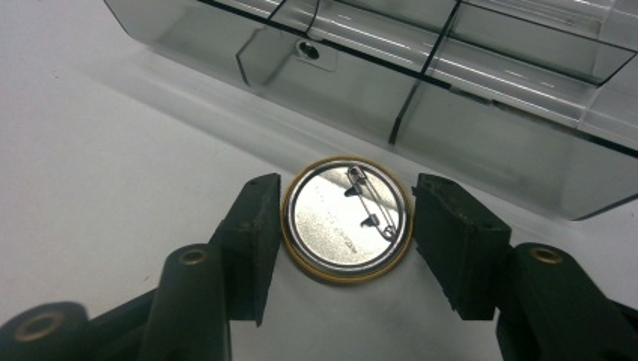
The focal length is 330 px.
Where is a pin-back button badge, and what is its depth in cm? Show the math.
Pixel: (346, 220)
Endpoints: (283, 220), (413, 220)
Apparent size = 413 - 283 = 130 px
True size ≈ 3.8 cm
Depth = focal length * true size / apparent size = 330 * 3.8 / 130 = 9.6 cm
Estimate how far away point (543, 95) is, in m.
0.124
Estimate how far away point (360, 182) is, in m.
0.100
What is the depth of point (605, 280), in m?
0.101
